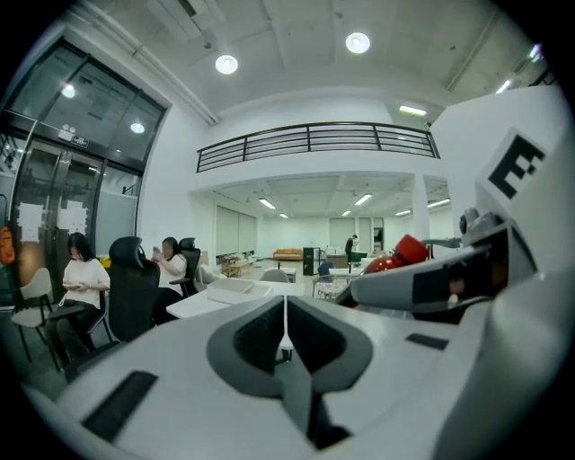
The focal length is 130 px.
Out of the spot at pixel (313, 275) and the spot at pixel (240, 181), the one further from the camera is the spot at pixel (313, 275).
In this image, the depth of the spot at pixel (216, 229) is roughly 427 centimeters.
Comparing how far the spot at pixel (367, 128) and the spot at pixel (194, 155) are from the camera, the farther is the spot at pixel (194, 155).
